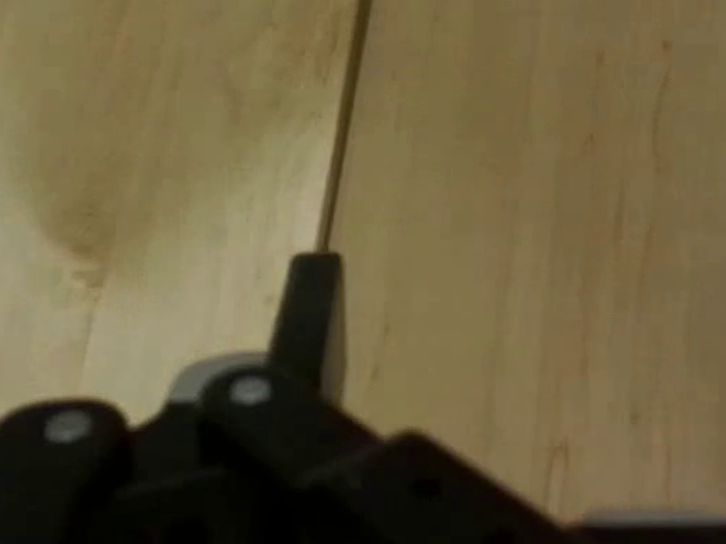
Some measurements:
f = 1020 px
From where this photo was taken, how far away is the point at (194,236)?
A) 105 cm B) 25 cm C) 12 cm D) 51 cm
D)
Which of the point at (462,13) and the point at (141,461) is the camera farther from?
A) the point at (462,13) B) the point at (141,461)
A)
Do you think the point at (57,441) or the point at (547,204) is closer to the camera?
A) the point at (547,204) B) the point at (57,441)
B)
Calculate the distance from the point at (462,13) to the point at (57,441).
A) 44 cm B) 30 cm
A)
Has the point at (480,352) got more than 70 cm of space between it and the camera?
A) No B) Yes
A)
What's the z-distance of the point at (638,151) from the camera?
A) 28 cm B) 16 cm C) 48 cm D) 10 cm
C)
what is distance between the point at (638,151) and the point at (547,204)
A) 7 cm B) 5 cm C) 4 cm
B)
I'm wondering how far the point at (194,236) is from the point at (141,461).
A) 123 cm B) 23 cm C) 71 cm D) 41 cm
D)
